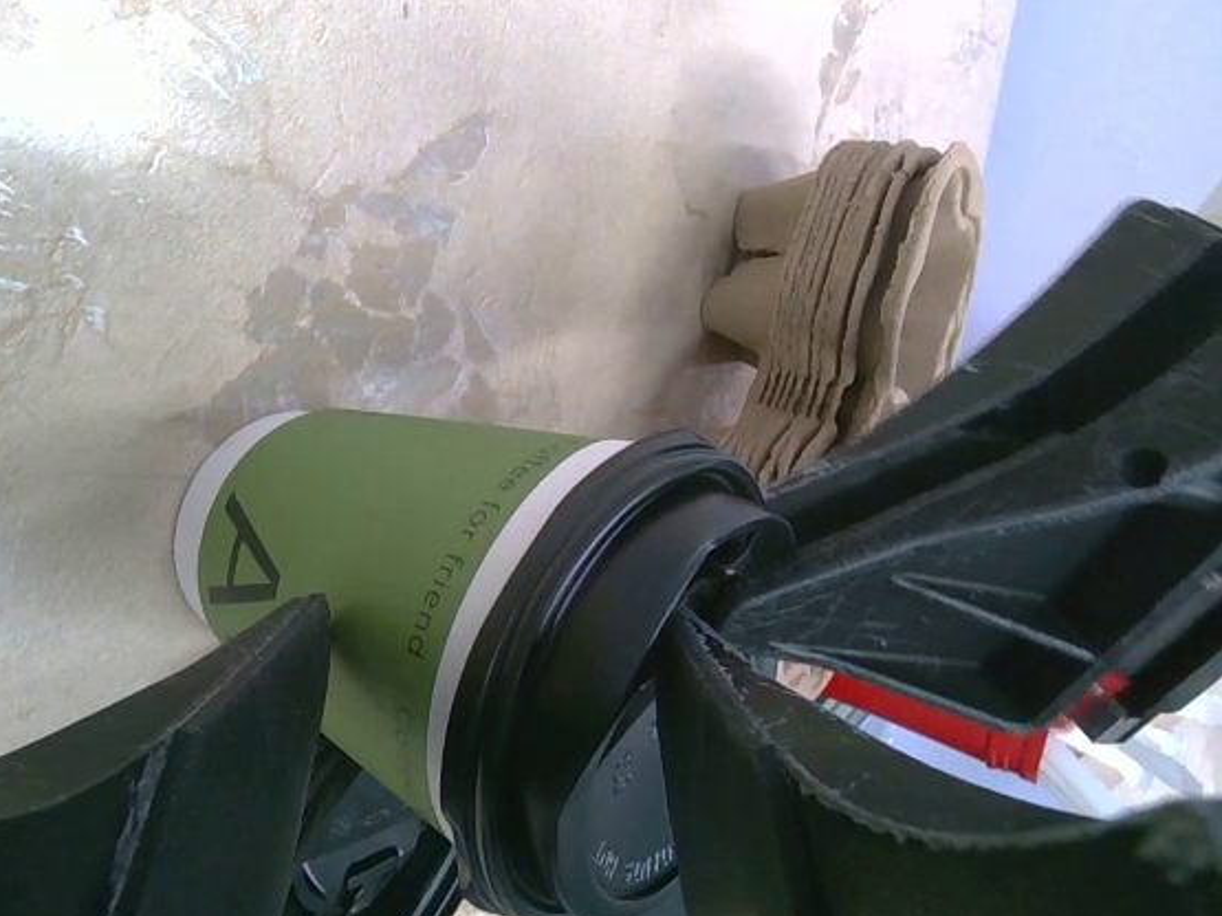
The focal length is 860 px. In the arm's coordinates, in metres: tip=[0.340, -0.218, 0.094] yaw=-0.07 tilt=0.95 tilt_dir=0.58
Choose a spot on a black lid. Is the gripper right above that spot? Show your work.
Black lid: pixel (375, 892)
Spot straight below the gripper: (486, 617)
Error right in the picture ~ 0.019 m (measured parallel to the ground, though from here the point appears left of the landing spot)
Error up in the picture ~ -0.116 m
Picture right, in the arm's axes = (cos(yaw), sin(yaw)) = (cos(-0.07), sin(-0.07)) = (0.998, -0.070)
Picture up, in the arm's axes = (-sin(yaw), cos(yaw)) = (0.070, 0.998)
Move = error right * picture right + error up * picture up = 0.019 * (0.998, -0.070) + (-0.116) * (0.070, 0.998) = (0.011, -0.117) m
Goal = tip + move = (0.340, -0.218) + (0.011, -0.117) = (0.351, -0.335) m
Length of the move = sqrt(0.011**2 + (-0.117)**2) = 0.118 m
Lined up (within 0.02 m)? 0.118 >= 0.02, so no
